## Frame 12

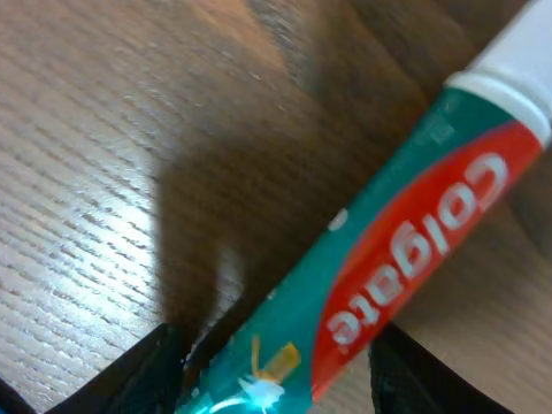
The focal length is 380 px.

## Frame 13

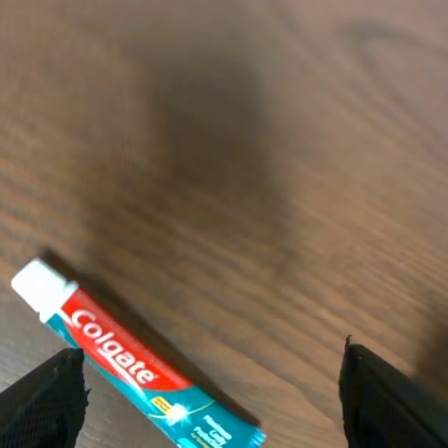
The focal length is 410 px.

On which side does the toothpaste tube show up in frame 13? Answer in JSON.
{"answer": "left"}
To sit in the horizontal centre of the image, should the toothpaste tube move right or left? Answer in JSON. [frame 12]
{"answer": "left"}
